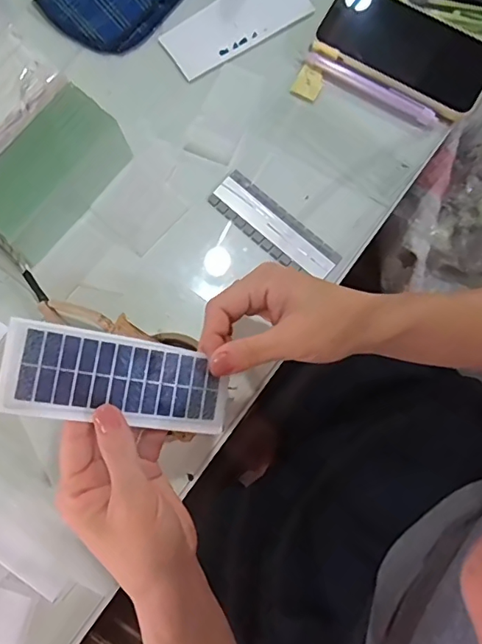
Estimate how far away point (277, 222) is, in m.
0.443
